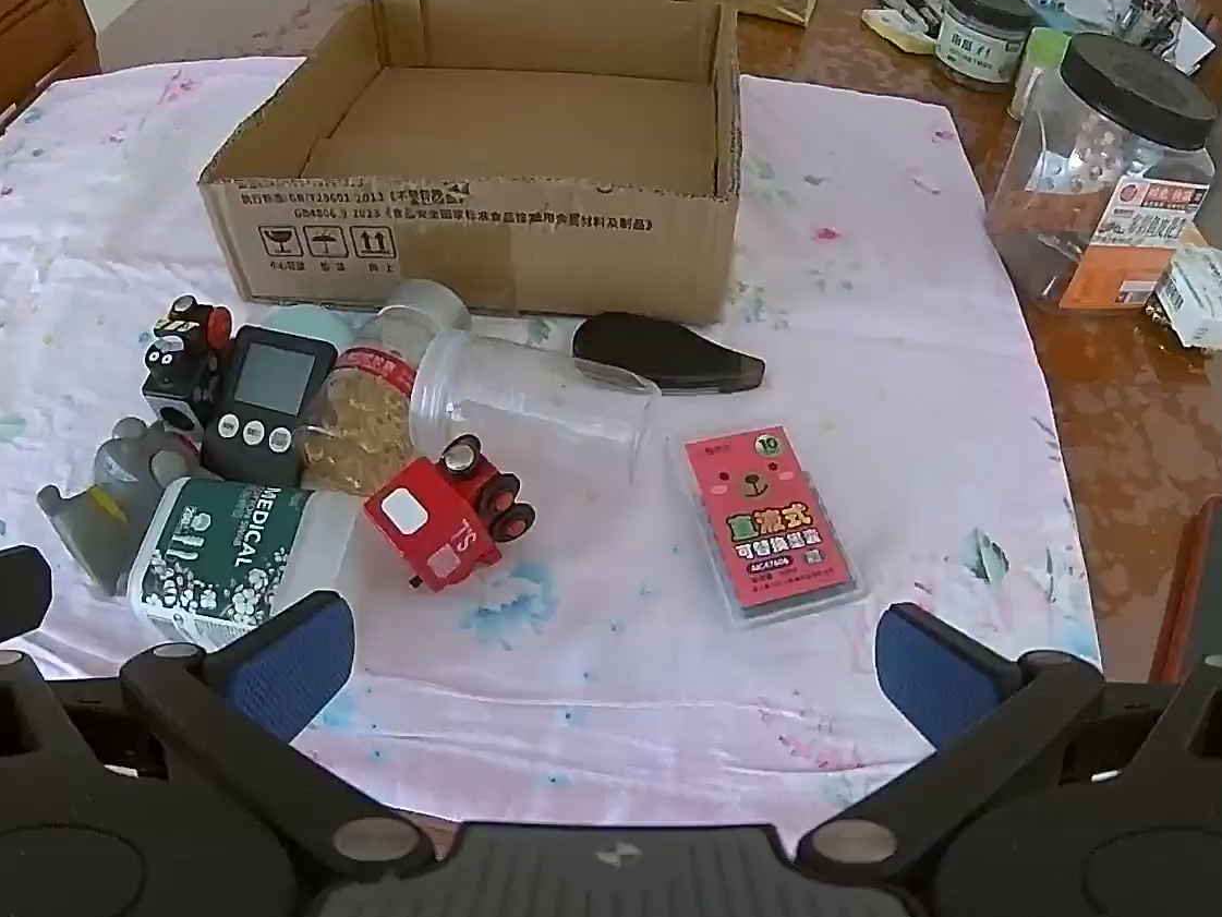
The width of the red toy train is 47 mm.
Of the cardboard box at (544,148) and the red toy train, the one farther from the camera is the cardboard box.
